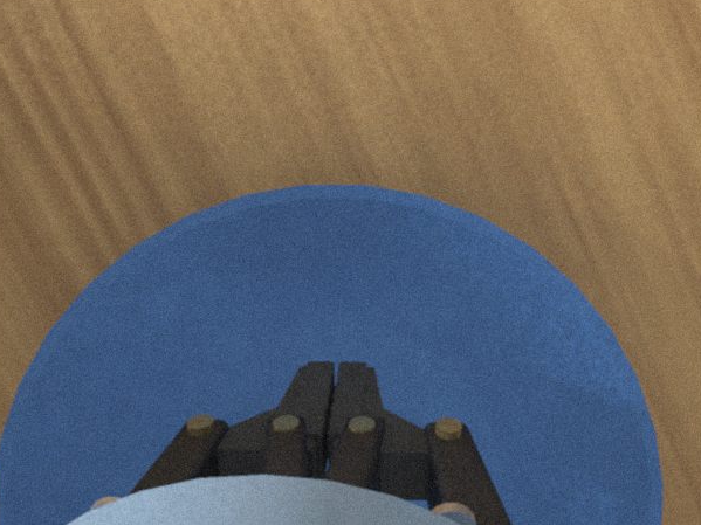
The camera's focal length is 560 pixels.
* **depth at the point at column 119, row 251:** 14.9 centimetres
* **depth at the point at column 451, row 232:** 12.8 centimetres
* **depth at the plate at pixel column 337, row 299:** 14.4 centimetres
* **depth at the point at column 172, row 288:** 13.3 centimetres
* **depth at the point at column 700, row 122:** 14.9 centimetres
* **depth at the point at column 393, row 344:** 14.8 centimetres
